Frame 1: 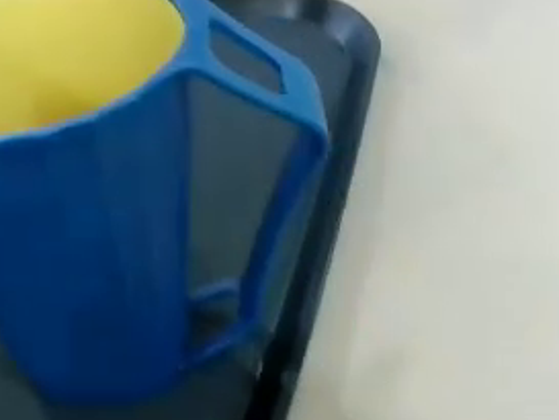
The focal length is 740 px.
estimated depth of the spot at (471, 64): 37.8 cm
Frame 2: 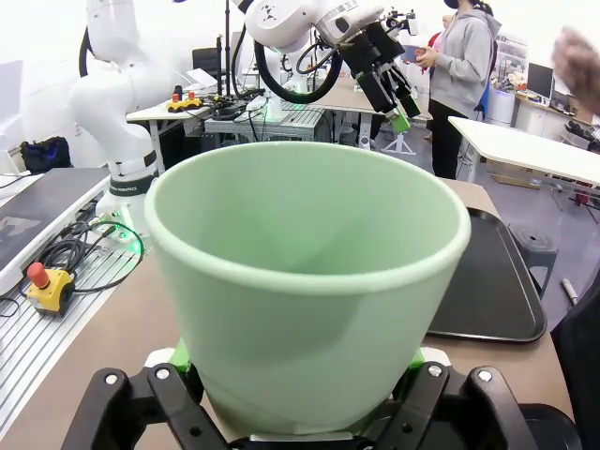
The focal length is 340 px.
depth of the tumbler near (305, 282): 5.7 cm
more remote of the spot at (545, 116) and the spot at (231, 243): the spot at (545, 116)
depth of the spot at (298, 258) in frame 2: 13.9 cm
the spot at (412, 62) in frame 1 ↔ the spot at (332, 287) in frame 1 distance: 15.9 cm
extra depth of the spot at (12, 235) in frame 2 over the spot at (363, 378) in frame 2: 57.5 cm
